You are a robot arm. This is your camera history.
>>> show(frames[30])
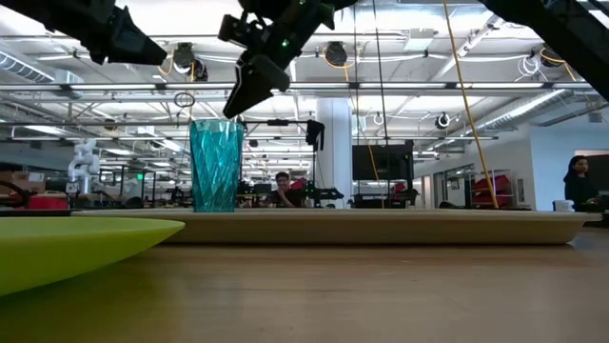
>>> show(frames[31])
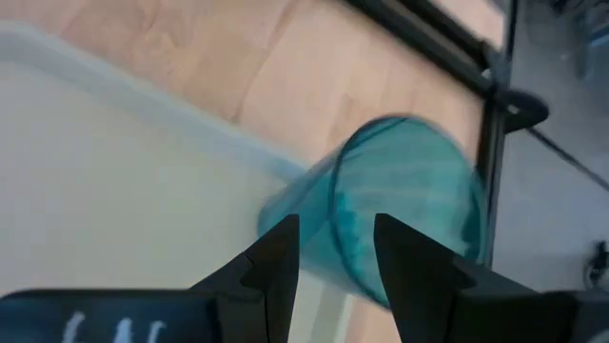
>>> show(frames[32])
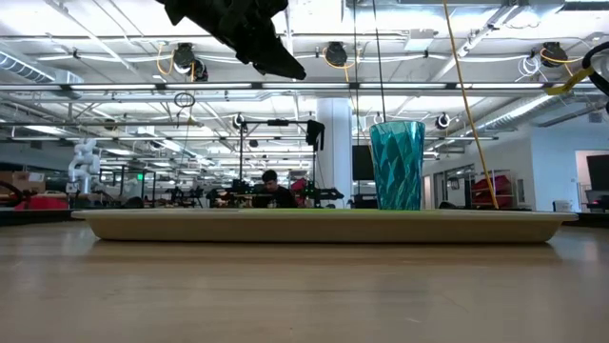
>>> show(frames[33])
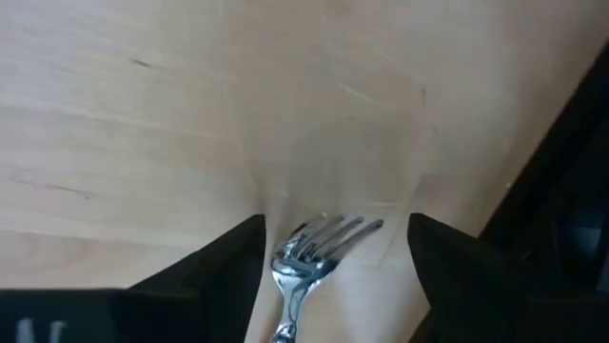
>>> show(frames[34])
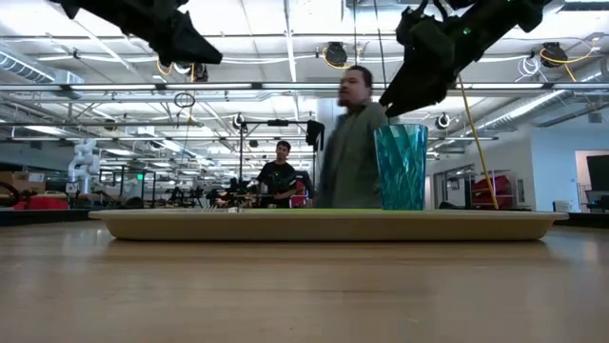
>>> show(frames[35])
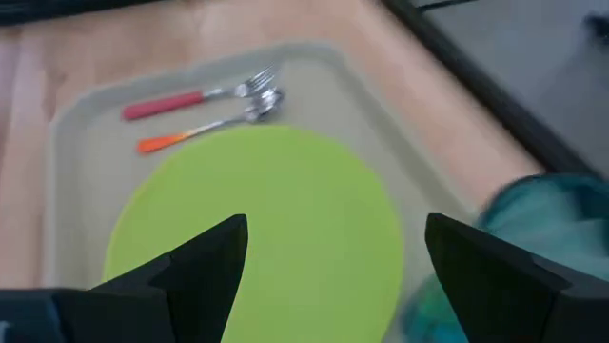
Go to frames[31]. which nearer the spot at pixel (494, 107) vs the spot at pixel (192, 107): spot at pixel (192, 107)
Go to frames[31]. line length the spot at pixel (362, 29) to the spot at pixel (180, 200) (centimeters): 28.0
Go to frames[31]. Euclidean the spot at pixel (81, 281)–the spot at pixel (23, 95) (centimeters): 13.5
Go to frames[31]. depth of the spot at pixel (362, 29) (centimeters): 36.0
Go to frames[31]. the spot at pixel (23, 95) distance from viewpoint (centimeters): 21.2
